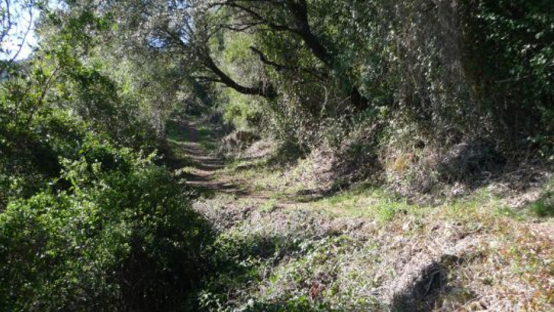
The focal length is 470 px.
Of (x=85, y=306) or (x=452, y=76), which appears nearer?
(x=85, y=306)

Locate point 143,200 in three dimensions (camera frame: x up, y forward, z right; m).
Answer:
(-0.81, 8.50, -2.42)

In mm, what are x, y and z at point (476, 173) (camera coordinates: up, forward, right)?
(-303, 8420, 3534)

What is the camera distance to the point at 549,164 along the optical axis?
7261mm

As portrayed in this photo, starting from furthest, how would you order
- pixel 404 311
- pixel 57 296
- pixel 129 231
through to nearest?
pixel 129 231 > pixel 57 296 > pixel 404 311

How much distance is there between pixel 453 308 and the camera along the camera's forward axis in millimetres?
4939

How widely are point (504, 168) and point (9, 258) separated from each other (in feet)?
24.8

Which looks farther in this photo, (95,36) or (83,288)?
(95,36)

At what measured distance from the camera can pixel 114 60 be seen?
1433cm

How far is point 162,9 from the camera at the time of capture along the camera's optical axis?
43.2 feet

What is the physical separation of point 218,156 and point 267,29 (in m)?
10.2

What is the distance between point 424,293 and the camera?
5.46 m

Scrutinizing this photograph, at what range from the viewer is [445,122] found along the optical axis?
9.35m

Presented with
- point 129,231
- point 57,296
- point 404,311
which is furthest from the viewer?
point 129,231

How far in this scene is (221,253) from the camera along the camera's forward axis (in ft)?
28.8

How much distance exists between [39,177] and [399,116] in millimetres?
7825

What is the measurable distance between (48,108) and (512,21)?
7254mm

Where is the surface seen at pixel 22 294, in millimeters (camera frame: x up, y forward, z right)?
(-1744, 5875, -3208)

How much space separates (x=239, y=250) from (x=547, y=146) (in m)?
5.40

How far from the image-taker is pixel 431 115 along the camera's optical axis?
32.5 feet

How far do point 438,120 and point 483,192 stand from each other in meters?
2.29

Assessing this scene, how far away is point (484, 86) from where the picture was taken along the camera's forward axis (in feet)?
27.6

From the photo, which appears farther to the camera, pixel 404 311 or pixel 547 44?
pixel 547 44
